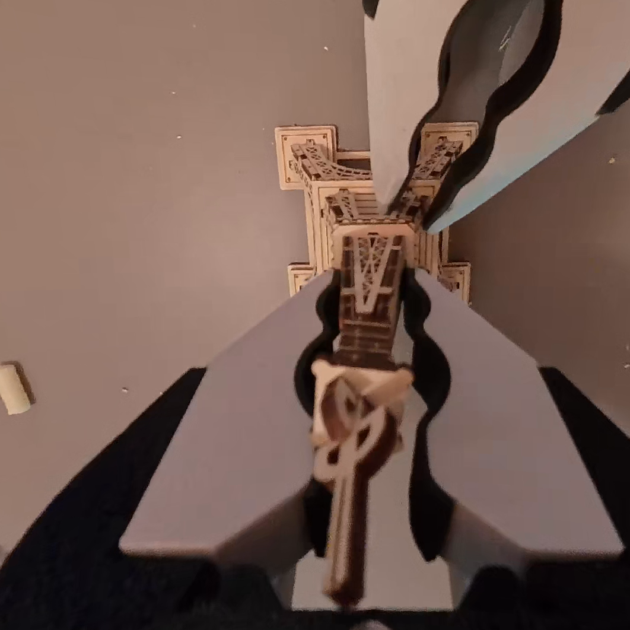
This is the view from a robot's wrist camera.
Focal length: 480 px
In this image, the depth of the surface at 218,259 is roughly 9.1 inches.
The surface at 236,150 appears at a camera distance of 8.4 inches.
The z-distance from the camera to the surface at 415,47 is 4.7 inches.
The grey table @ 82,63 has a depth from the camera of 8.3 inches.
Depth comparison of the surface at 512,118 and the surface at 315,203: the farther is the surface at 315,203.
